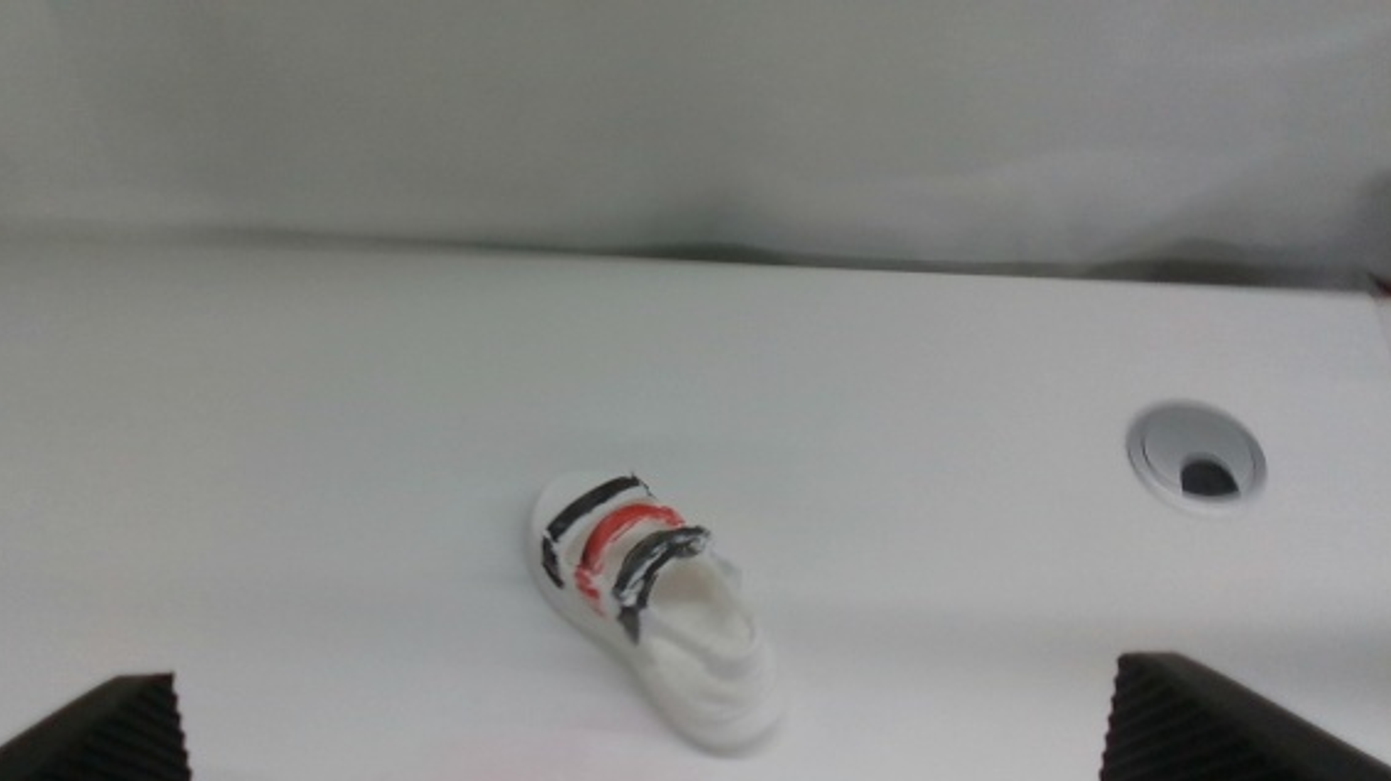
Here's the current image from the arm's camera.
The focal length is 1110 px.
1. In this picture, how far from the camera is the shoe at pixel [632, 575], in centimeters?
approx. 41.0 centimeters
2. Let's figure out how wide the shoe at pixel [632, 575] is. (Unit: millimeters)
approx. 54 millimeters
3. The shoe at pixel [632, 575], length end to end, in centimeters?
approx. 13.2 centimeters
